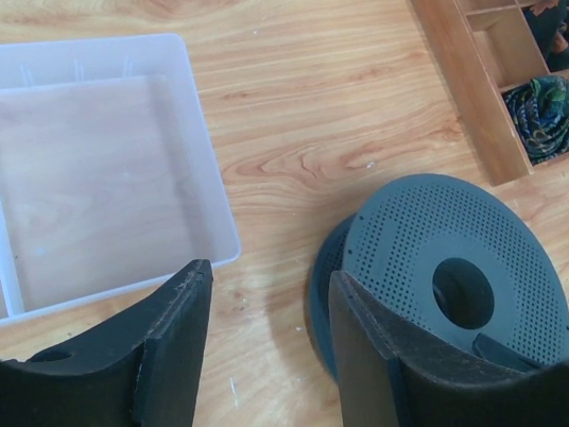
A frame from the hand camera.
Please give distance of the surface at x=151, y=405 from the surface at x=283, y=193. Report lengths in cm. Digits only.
32.5
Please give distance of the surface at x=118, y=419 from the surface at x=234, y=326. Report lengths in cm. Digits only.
30.2
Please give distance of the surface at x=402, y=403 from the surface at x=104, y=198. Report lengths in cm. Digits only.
31.8
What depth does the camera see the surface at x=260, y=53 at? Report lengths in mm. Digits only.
422
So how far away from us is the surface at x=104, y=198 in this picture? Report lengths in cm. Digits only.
34.1
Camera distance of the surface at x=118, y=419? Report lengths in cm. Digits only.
6.2
